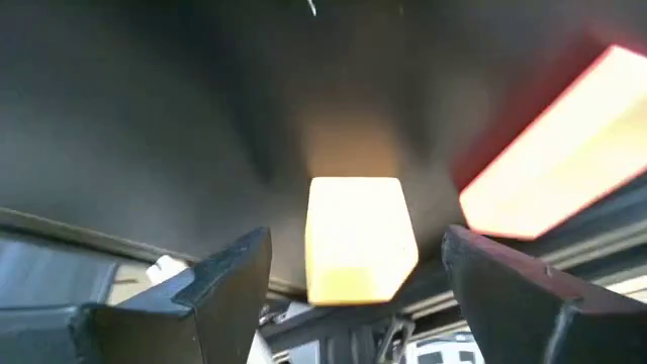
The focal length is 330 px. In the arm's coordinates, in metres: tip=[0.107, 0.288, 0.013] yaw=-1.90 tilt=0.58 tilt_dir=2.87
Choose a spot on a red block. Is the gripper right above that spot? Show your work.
Red block: pixel (551, 157)
Where the gripper would land: (362, 237)
Error right in the image ≈ 0.056 m
Error up in the image ≈ 0.024 m
Image right, in the arm's axes = (cos(yaw), sin(yaw)) = (cos(-1.90), sin(-1.90)) = (-0.323, -0.946)
Image up, in the arm's axes = (-sin(yaw), cos(yaw)) = (0.946, -0.323)
Move = error right × image right + error up × image up = 0.056 × (-0.323, -0.946) + 0.024 × (0.946, -0.323) = (0.005, -0.061) m
Target = tip + move = (0.107, 0.288) + (0.005, -0.061) = (0.112, 0.227) m
Distance to move = √(0.005² + (-0.061)²) = 0.061 m
Lined up (within 0.02 m)? 0.061 ≥ 0.02, so no
